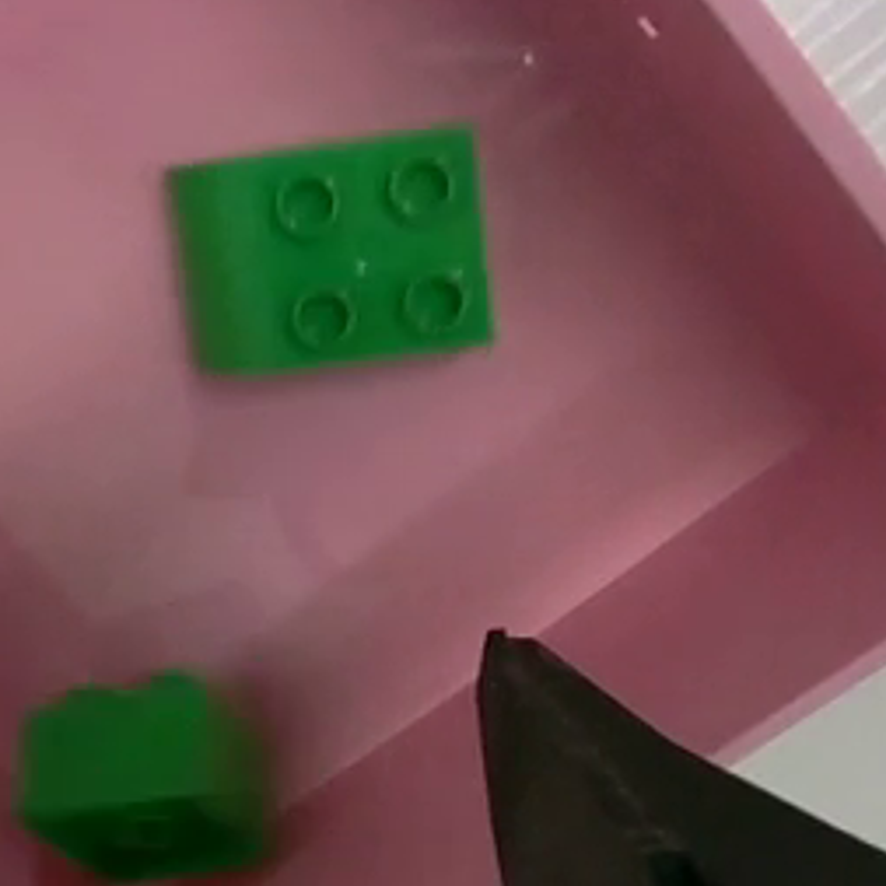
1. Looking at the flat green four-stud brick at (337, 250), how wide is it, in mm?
32 millimeters
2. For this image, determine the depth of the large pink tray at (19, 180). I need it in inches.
8.6 inches
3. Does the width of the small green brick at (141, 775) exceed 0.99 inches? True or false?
true
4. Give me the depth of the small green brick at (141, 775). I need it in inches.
8.4 inches
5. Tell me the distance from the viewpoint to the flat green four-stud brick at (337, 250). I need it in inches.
7.8 inches
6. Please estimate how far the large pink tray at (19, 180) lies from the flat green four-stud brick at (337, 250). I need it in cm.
5.6 centimeters
